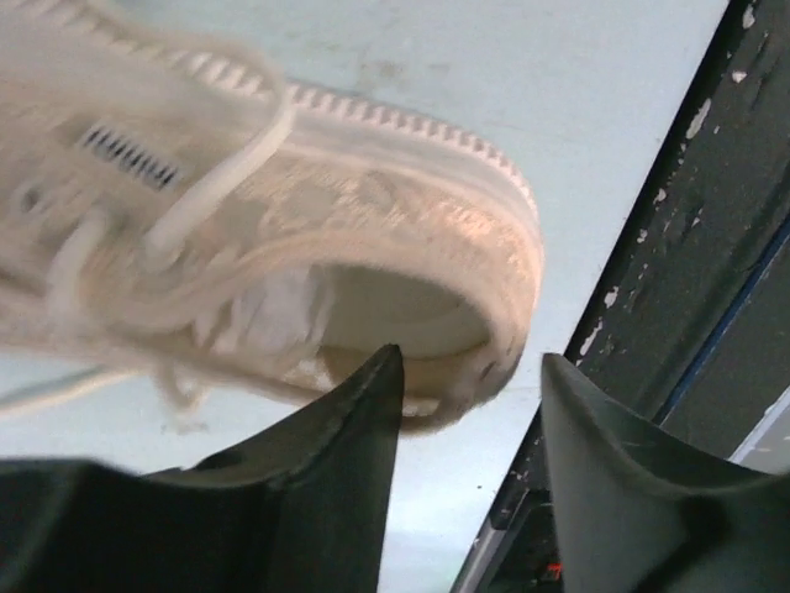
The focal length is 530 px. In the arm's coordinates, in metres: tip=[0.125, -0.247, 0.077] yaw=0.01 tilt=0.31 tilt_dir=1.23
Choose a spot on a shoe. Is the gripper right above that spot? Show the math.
Shoe: pixel (230, 225)
Going straight down, the gripper lands at: (466, 360)
Gap right in the picture ~ -0.053 m
Gap up in the picture ~ 0.047 m
Picture right, in the arm's axes = (cos(yaw), sin(yaw)) = (cos(0.01), sin(0.01)) = (1.000, 0.010)
Picture up, in the arm's axes = (-sin(yaw), cos(yaw)) = (-0.010, 1.000)
Move = gap right * picture right + gap up * picture up = -0.053 * (1.000, 0.010) + 0.047 * (-0.010, 1.000) = (-0.053, 0.046) m
New position = tip + move = (0.125, -0.247) + (-0.053, 0.046) = (0.072, -0.201) m
Length of the move = sqrt((-0.053)**2 + 0.046**2) = 0.070 m
Lined up (within 0.02 m)? 0.070 >= 0.02, so no
